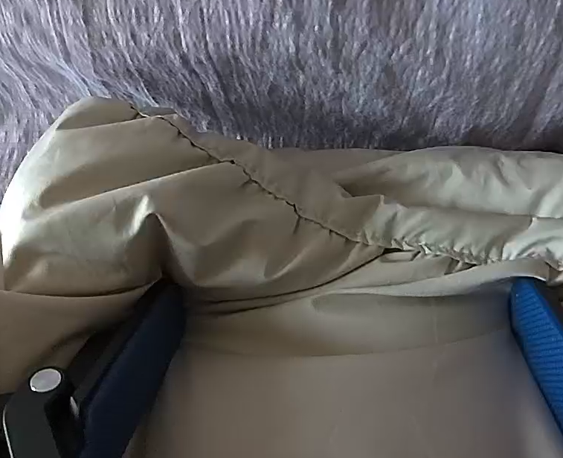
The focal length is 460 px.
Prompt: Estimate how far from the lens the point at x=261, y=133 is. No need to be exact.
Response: That's 135 mm.

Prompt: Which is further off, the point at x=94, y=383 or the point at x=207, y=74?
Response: The point at x=207, y=74 is farther.

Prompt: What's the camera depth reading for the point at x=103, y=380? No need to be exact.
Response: Looks like 79 mm.

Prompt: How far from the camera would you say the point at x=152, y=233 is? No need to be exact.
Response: The point at x=152, y=233 sits about 99 mm away.

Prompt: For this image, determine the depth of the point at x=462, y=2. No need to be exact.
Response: Around 90 mm.

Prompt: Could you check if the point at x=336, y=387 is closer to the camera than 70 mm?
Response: No

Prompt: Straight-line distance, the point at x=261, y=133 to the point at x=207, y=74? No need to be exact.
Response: They're about 25 mm apart.

